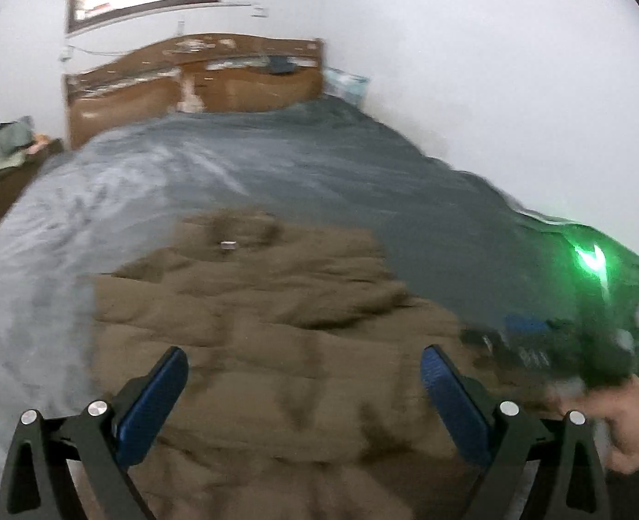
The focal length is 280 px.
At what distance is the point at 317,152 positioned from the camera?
101.9 centimetres

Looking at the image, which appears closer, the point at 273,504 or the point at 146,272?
the point at 273,504

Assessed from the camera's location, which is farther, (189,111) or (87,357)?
(189,111)

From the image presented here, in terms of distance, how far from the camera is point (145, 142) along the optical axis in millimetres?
1060

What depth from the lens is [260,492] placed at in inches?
8.51

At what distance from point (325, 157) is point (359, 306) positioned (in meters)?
0.71

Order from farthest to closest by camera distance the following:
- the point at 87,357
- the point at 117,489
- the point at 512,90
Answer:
1. the point at 512,90
2. the point at 87,357
3. the point at 117,489

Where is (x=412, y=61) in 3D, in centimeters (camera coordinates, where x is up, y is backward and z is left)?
(84.7, -96.2, -41.0)

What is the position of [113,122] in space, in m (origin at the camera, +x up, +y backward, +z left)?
(0.822, -1.206, 1.171)

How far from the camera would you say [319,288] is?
0.45 m

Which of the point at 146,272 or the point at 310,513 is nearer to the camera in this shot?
the point at 310,513

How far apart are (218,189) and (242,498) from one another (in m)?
0.75

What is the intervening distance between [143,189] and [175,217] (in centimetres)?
24.2

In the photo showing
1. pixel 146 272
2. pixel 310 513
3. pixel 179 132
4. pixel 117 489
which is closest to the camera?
pixel 117 489

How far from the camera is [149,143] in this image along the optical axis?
105.1 centimetres

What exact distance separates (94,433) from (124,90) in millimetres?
1898

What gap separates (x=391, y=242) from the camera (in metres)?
0.63

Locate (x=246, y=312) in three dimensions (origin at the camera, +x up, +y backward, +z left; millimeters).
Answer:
(-72, -381, 100)

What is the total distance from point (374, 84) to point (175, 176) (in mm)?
1041

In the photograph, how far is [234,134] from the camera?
115.7 cm

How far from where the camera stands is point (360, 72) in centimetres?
129.2

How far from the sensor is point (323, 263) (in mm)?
499

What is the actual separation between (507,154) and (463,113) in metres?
0.23
